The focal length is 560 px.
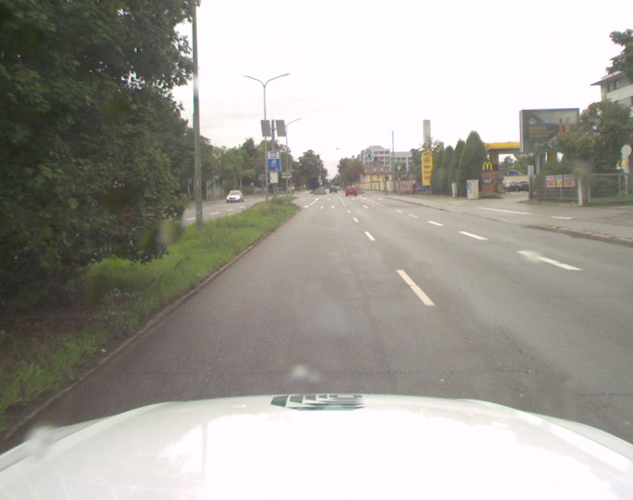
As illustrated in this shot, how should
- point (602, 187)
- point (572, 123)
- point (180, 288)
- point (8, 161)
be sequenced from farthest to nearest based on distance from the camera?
point (572, 123) → point (602, 187) → point (180, 288) → point (8, 161)

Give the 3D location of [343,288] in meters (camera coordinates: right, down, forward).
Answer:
(0.40, 0.54, 8.48)

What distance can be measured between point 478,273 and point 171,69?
20.7 ft

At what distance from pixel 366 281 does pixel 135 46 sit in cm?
524

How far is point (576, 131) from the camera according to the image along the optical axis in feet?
119

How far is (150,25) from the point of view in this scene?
548cm

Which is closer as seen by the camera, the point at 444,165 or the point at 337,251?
the point at 337,251

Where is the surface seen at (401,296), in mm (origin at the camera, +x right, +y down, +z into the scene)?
(1153, 609, 7793)

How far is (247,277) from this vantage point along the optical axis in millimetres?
9616

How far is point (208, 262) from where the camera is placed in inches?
395

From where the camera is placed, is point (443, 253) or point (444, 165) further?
point (444, 165)

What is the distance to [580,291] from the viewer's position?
8.28 meters

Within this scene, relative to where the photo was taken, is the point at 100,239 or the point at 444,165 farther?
the point at 444,165

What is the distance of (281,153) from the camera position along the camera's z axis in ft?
130

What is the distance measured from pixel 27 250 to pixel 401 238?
504 inches

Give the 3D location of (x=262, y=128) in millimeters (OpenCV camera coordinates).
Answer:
(-3870, -8625, 39180)

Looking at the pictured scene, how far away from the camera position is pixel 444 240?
16.3 metres

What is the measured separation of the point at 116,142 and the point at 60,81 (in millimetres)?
1142

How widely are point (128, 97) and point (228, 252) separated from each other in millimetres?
6082

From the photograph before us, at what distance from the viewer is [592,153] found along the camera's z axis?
32.1 meters

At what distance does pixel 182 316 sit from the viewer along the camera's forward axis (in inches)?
265

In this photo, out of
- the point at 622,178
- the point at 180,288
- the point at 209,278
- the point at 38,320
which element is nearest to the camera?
the point at 38,320

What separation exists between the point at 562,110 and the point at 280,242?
27993 mm
